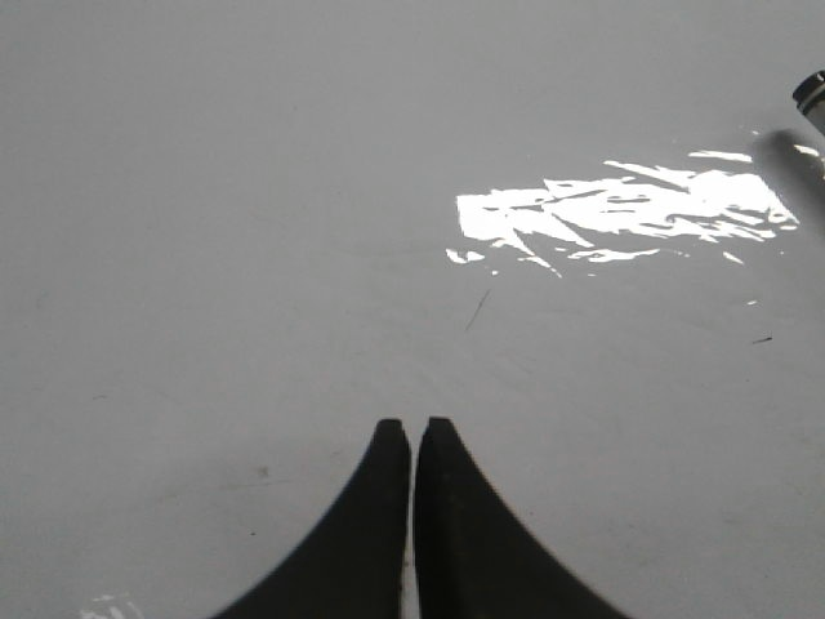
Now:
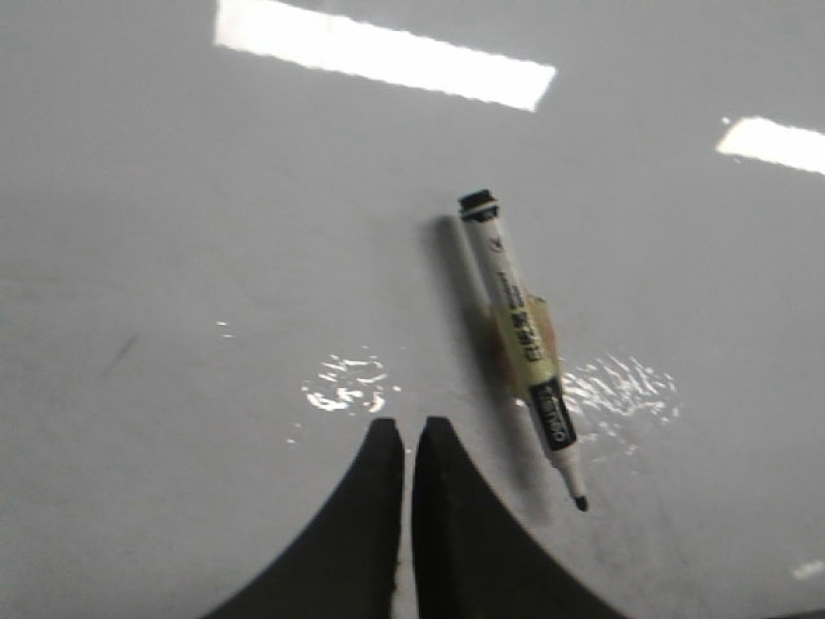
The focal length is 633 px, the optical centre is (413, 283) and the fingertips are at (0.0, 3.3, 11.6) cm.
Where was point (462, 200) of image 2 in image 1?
[794, 94]
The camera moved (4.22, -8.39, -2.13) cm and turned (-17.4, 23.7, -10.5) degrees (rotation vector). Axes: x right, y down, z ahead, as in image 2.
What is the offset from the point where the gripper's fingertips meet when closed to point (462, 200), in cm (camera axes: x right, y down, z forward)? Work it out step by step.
Match in image 1: (794, 94)
Lens distortion: small
Corrected for the turn = (794, 94) rotated by (17.4, -23.7, 10.5) degrees = (561, -42)
Disparity in y = -42 − 200 = -242 px
Pixels from centre = -42 − 283 = -325 px
Depth = (focal length × move down − pixels from centre × move ahead) ÷ disparity = (633 × (-8.39) − (-325) × (-2.13)) ÷ (-242) = (-5310.87 − 692.25) ÷ (-242) = -6003.12 ÷ (-242) = 24.8 cm
Right of the camera = (x − centre x) × depth ÷ focal length = (462 − 413) × 24.8 ÷ 633 = 1.9 cm
Down from the camera = (y − centre y) × depth ÷ focal length = (200 − 283) × 24.8 ÷ 633 = -3.3 cm
From the fingertips = (right, down, depth) − fingertips = (1.9, -3.3, 24.8) − (0.0, 3.3, 11.6) = (1.9, -6.6, 13.2) cm
Between the fingers? no
